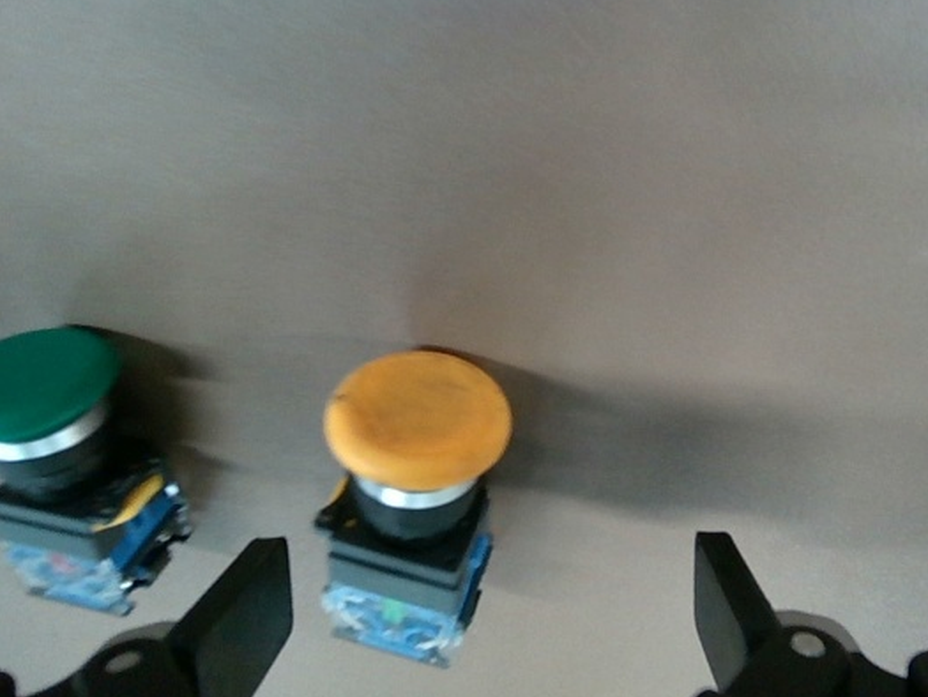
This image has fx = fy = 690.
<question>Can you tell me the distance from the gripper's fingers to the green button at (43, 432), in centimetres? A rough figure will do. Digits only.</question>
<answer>11</answer>
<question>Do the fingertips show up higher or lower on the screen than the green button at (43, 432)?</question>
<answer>lower</answer>
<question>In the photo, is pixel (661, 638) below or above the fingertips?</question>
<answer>below</answer>
